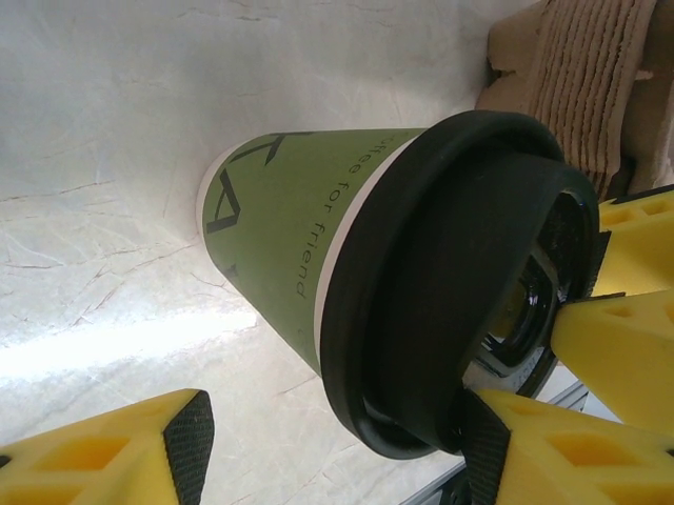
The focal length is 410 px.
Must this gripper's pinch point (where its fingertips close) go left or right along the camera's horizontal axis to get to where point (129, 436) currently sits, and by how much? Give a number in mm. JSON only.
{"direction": "left", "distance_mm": 35}

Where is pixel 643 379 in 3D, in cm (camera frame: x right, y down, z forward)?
(7.1, 2.9, 9.3)

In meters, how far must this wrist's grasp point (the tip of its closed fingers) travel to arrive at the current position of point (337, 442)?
0.20

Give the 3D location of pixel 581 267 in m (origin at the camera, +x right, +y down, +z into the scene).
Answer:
(0.068, 0.004, 0.111)

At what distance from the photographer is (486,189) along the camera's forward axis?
7.6 cm

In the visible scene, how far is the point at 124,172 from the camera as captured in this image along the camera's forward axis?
143 mm

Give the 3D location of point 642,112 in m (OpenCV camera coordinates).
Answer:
(0.140, -0.064, 0.184)

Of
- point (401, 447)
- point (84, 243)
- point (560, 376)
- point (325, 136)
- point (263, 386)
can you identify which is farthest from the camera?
point (560, 376)

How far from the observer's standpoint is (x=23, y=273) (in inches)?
5.22

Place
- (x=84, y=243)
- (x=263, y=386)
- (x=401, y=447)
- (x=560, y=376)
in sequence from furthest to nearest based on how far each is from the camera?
1. (x=560, y=376)
2. (x=263, y=386)
3. (x=84, y=243)
4. (x=401, y=447)

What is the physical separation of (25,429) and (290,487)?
15.7cm

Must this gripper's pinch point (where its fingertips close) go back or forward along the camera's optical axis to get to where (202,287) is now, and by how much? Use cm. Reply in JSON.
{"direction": "forward", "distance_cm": 8.3}

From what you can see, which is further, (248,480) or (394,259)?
(248,480)

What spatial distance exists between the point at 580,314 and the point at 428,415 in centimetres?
5.5

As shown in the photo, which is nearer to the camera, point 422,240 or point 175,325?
point 422,240

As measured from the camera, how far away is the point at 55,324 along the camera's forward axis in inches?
5.62

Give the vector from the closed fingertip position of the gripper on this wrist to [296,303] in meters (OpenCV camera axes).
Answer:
(-0.009, -0.024, 0.001)

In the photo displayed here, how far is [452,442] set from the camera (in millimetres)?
87

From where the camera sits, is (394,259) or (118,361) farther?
(118,361)

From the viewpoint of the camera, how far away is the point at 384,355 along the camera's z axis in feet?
0.27

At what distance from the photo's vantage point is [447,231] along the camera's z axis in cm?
7.6

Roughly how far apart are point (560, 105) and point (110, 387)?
239 millimetres

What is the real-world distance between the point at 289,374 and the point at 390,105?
0.497ft

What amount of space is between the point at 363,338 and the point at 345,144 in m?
0.05

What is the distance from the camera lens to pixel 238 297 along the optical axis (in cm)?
18.8

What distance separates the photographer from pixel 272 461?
9.26 inches

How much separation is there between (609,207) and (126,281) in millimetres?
179
